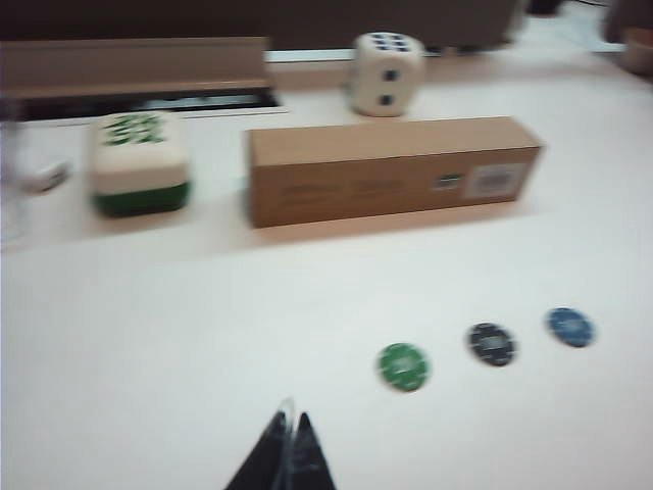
wondering how long the box at [330, 173] is
Measure in inches. Round it. about 11 in
Measure the width of the box at [330, 173] from the image. Measure in inches. Round it. about 4 in
check: width of the green chip at [402, 362] < 3.1 in? Return a boolean. true
Guess how far the green chip at [402, 362] is from the lens. Measure in inches. Round it. about 14 in
